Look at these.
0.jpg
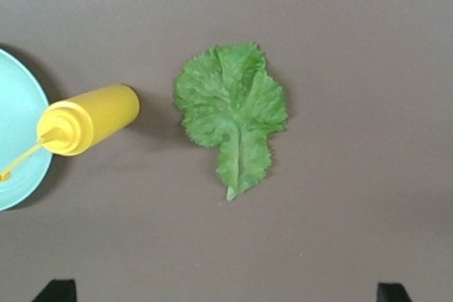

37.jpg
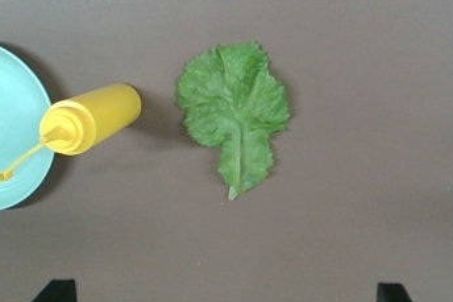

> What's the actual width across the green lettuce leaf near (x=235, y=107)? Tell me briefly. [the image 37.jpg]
I'd put it at 11.1 cm.
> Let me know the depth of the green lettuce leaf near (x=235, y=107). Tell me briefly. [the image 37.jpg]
Close to 54.6 cm.
